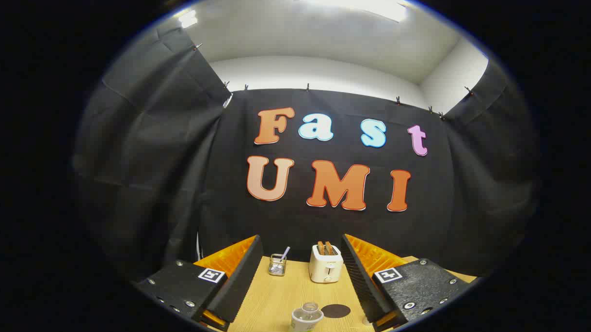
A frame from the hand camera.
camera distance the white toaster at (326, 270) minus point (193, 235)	-26.2 cm
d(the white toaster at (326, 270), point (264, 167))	71.3 cm
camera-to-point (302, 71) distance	195.0 cm
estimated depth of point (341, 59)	204.8 cm
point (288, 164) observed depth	92.8 cm
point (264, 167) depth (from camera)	94.3 cm
